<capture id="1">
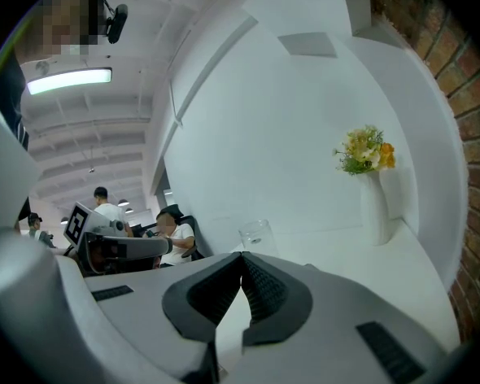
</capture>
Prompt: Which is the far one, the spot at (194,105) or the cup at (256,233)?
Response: The spot at (194,105).

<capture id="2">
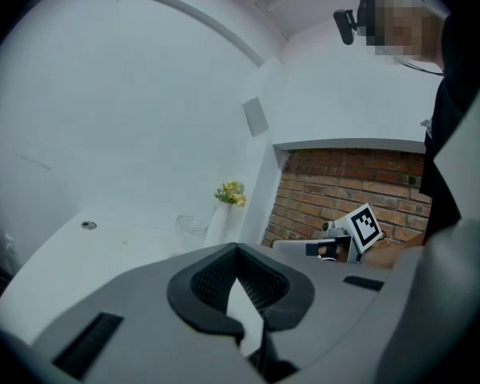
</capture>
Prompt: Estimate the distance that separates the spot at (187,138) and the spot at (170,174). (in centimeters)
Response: 19.5 cm.

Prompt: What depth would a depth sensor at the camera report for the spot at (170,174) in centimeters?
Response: 52.5 cm.

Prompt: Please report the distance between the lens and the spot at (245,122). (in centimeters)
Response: 74.1 cm.

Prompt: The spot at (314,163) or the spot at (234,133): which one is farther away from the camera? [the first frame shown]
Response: The spot at (234,133).

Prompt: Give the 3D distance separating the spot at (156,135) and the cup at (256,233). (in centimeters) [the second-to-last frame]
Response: 255.3 cm.

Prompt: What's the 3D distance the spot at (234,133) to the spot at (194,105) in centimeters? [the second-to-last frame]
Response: 67.5 cm.

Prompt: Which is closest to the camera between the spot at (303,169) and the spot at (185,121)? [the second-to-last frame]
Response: The spot at (303,169).

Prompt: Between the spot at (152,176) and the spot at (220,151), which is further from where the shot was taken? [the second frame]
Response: The spot at (220,151).

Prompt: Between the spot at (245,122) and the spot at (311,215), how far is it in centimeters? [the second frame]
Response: 70.8 cm.

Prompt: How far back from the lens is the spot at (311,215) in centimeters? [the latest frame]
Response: 60.2 cm.

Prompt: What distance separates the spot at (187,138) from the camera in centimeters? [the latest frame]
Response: 54.1 cm.

